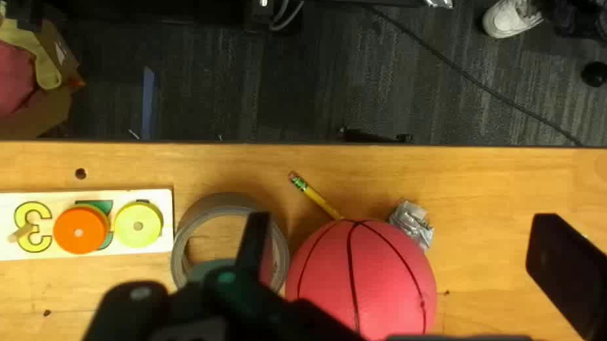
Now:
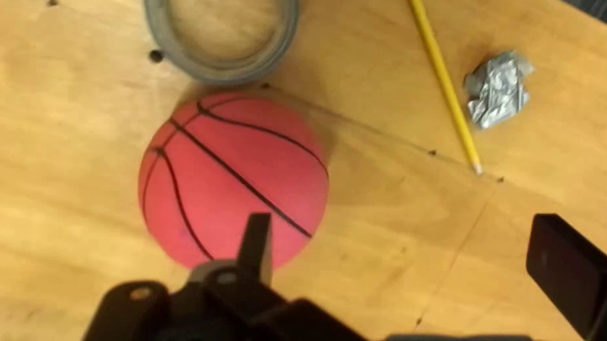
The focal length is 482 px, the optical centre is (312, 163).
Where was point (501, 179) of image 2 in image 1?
[446, 292]
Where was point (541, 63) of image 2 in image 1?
[434, 195]
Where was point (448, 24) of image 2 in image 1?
[348, 200]
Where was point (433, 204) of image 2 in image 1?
hidden
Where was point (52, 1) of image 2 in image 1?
[46, 312]
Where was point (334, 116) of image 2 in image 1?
hidden
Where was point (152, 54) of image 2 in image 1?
hidden
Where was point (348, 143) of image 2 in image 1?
hidden
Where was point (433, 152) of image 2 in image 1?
hidden
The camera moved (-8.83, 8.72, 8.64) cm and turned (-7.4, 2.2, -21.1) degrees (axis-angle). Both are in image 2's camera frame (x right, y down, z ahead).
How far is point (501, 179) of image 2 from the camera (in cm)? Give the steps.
Match in image 1: (446, 292)
Lens distortion: small
With the camera's turn undone = (446, 292) rotated by (7.4, -2.2, 21.1) degrees = (381, 262)
Shift in x = 381 - 501 = -120 px
Pixels from centre = 381 - 312 = 69 px
Depth = (focal length * move right - pixels from centre * move ahead) / shift = (482 * (-8.83) - 69 * 8.64) / (-120) = (-4256.06 - 596.16) / (-120) = -4852.22 / (-120) = 40.4 cm
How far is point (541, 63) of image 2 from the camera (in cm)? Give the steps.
Match in image 1: (434, 195)
Lens distortion: small
With the camera's turn undone = (434, 195) rotated by (7.4, -2.2, 21.1) degrees = (406, 172)
Shift in x = 406 - 541 = -135 px
Pixels from centre = 406 - 312 = 94 px
Depth = (focal length * move right - pixels from centre * move ahead) / shift = (482 * (-8.83) - 94 * 8.64) / (-135) = (-4256.06 - 812.16) / (-135) = -5068.22 / (-135) = 37.5 cm
